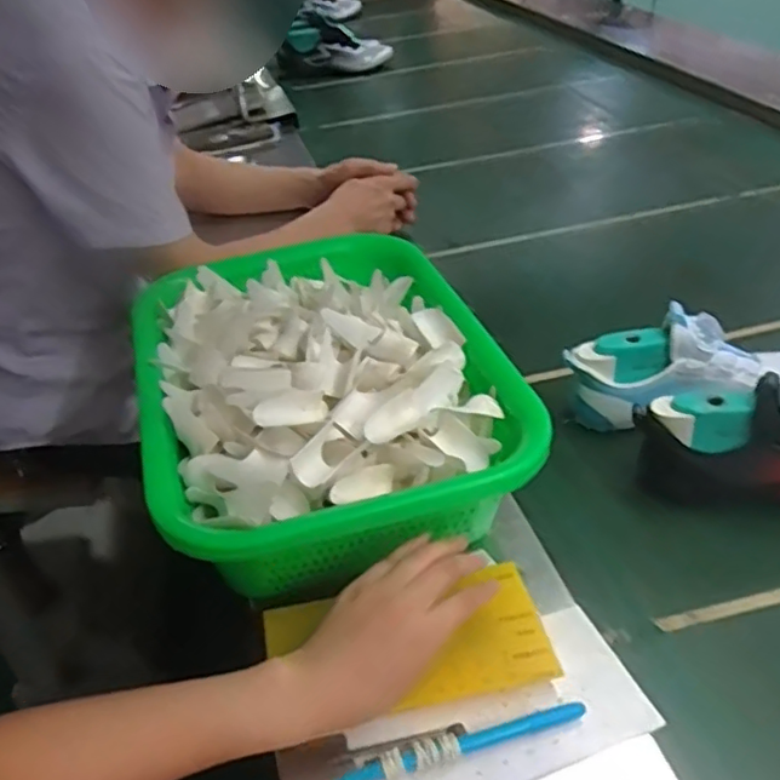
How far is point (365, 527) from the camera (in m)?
0.59
